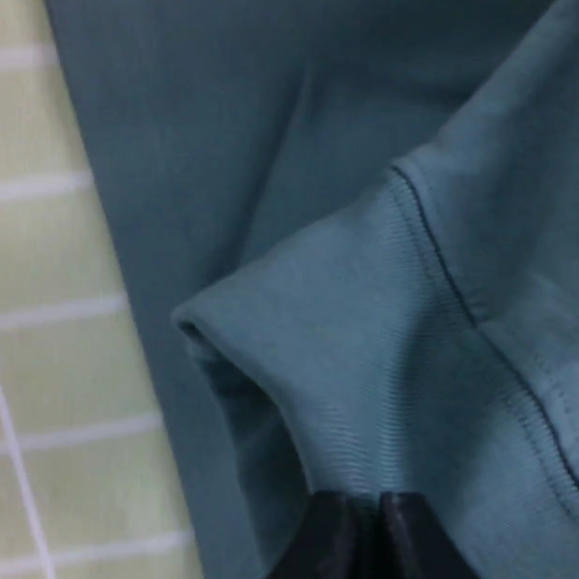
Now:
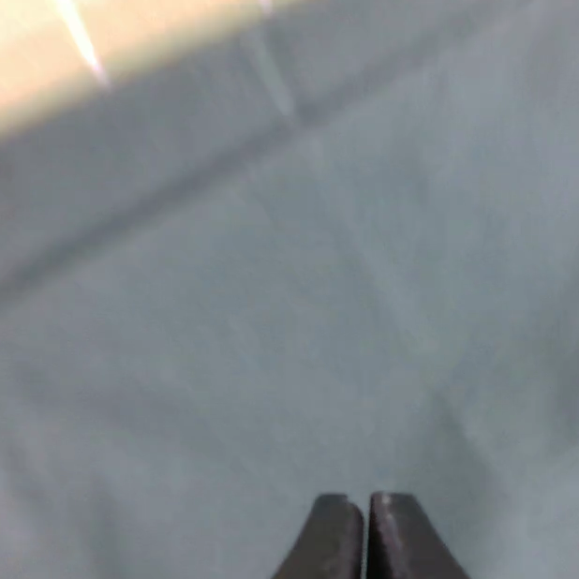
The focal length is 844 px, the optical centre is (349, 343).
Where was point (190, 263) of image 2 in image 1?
out of view
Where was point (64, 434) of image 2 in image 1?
out of view
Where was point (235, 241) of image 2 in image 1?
out of view
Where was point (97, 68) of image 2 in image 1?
out of view
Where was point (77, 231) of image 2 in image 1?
out of view
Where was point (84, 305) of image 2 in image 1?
out of view
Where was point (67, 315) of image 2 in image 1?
out of view
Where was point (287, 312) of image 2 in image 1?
out of view
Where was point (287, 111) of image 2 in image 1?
out of view
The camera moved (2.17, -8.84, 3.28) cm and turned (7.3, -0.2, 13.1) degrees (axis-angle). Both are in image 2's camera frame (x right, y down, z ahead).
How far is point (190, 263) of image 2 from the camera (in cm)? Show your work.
Same point in image 1: out of view, so can't triangulate
Depth ≈ 21.8 cm
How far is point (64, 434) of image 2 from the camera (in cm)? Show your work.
Same point in image 1: out of view, so can't triangulate
Depth ≈ 22.0 cm
